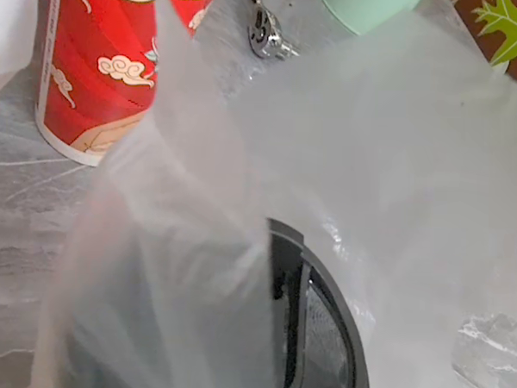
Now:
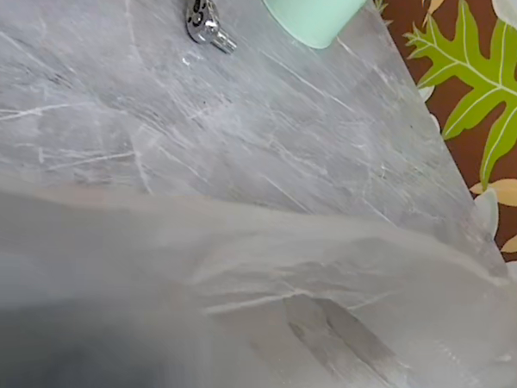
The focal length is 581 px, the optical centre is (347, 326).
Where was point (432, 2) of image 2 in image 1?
out of view
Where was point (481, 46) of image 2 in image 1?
out of view
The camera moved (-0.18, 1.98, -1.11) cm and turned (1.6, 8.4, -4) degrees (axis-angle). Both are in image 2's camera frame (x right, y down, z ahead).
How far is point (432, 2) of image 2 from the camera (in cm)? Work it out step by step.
Match in image 1: out of view, so can't triangulate
Depth ≈ 79.9 cm
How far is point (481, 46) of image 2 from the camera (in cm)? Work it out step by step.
Match in image 1: out of view, so can't triangulate
Depth ≈ 76.9 cm
